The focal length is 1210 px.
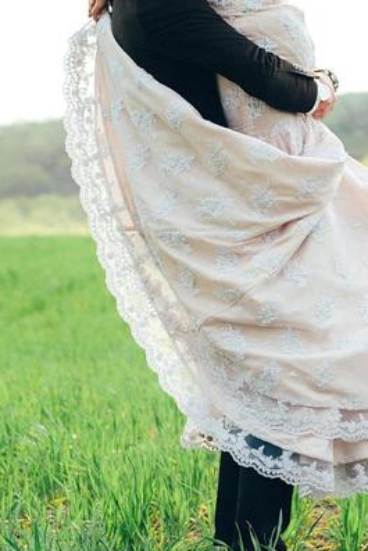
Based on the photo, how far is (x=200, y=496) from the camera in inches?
164

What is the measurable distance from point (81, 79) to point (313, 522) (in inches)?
65.9

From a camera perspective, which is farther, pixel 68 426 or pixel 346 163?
pixel 68 426

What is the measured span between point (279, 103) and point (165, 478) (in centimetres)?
158

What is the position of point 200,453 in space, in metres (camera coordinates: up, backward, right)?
(-0.66, -4.48, 0.06)

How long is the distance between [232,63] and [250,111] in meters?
0.19

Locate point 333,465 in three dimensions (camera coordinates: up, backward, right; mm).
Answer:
(-510, -3264, 402)

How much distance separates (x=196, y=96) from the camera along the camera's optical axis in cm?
329

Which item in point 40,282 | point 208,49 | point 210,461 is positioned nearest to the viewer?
point 208,49

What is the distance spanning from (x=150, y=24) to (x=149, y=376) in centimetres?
348

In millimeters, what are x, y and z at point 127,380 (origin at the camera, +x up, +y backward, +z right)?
(-546, -6259, -295)

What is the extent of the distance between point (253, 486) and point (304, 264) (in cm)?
65

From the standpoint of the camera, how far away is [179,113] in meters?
3.24

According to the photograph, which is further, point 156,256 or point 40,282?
point 40,282

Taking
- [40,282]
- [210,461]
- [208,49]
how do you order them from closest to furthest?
[208,49], [210,461], [40,282]

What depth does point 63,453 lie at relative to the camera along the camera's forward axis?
14.9ft

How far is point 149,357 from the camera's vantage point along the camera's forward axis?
3632 millimetres

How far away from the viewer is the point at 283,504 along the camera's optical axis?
11.4ft

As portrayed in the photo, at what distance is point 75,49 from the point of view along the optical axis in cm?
354

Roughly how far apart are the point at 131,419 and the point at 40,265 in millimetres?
7612

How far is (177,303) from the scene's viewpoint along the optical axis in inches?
138

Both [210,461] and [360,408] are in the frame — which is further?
[210,461]

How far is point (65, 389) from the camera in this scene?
19.3 ft
